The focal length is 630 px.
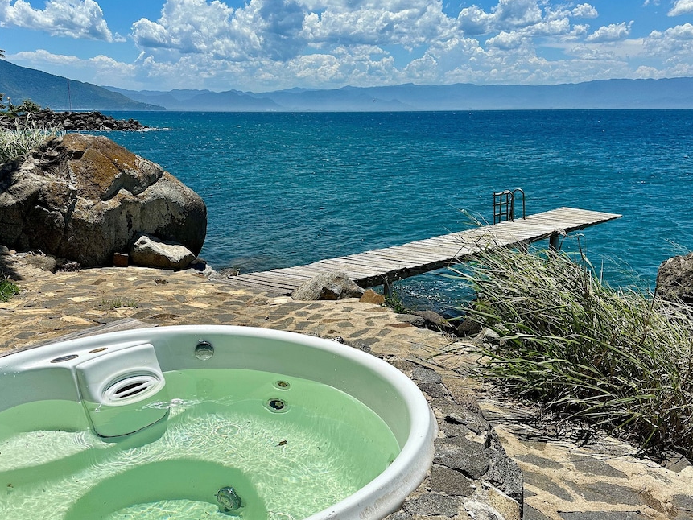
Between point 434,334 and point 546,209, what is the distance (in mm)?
19303

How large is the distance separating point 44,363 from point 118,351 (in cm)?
50

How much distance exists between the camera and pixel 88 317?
659 centimetres

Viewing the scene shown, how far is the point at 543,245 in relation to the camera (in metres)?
15.2

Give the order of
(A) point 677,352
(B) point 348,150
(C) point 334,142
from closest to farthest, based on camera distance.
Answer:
(A) point 677,352 < (B) point 348,150 < (C) point 334,142

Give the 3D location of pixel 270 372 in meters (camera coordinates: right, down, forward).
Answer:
(-0.59, 0.86, 4.81)

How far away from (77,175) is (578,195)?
23.8 metres

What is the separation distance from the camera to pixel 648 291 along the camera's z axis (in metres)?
5.92

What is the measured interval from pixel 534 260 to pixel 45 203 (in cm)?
726

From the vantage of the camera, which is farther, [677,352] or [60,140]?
[60,140]

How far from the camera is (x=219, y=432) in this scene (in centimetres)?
433

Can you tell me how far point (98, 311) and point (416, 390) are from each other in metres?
4.50

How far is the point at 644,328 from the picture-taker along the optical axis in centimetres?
474

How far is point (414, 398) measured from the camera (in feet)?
11.8

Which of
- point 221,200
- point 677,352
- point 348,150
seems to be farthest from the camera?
point 348,150

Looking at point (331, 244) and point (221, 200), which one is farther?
point (221, 200)

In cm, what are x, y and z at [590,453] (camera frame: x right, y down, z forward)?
(166, 132, 435)

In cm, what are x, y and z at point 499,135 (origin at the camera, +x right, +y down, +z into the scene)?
(1866, -1521, 7807)

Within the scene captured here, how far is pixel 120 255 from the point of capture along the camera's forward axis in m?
9.69

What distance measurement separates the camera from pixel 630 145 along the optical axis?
6175 centimetres

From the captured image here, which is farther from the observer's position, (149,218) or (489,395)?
(149,218)

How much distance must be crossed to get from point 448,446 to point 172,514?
151cm

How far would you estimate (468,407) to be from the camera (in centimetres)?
379
